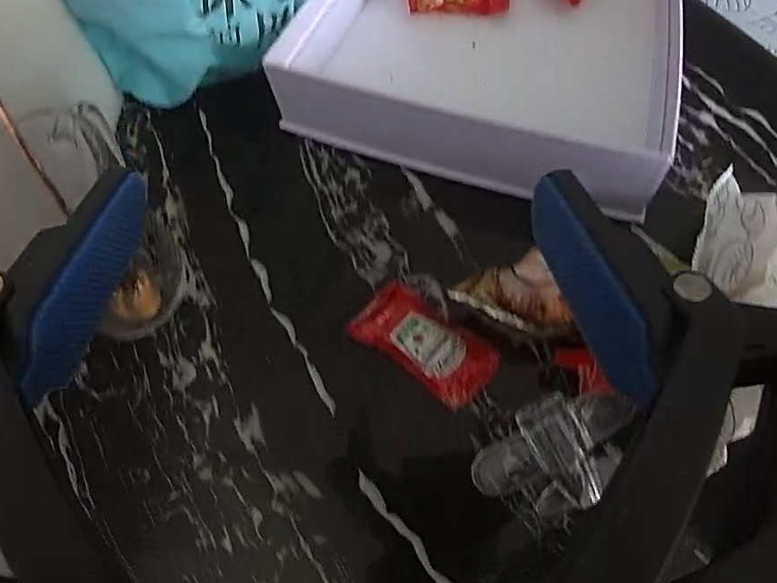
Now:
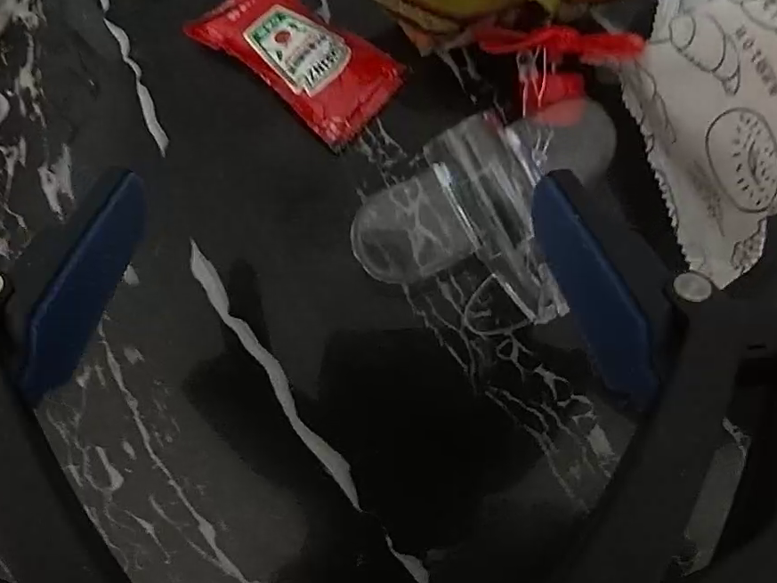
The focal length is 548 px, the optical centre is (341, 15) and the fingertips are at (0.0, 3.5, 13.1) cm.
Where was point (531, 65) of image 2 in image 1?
[587, 366]
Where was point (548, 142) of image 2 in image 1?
[593, 406]
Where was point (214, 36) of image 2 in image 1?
[367, 335]
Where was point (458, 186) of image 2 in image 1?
[537, 439]
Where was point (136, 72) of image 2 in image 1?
[304, 354]
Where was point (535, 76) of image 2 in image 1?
[588, 372]
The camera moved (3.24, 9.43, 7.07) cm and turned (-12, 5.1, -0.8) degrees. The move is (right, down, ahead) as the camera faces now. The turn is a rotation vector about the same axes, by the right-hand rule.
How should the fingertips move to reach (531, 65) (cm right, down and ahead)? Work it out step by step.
In image 1: (587, 366)
Lens distortion: too large to triangulate
Depth by eye ≈ 14.7 cm
Right of the camera ≈ 5.3 cm
Down from the camera ≈ 1.4 cm
From the fingertips = (right, down, depth) − fingertips = (5.3, 1.4, 14.7) − (0.0, 3.5, 13.1) = (5.3, -2.1, 1.6) cm
Would the fingertips close on that exact spot? no
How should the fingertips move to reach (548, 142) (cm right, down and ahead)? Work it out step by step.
In image 1: (593, 406)
Lens distortion: too large to triangulate
Depth by eye ≈ 14.0 cm
Right of the camera ≈ 5.7 cm
Down from the camera ≈ 3.5 cm
From the fingertips = (right, down, depth) − fingertips = (5.7, 3.5, 14.0) − (0.0, 3.5, 13.1) = (5.7, 0.0, 0.9) cm
Would the fingertips close on that exact spot? no
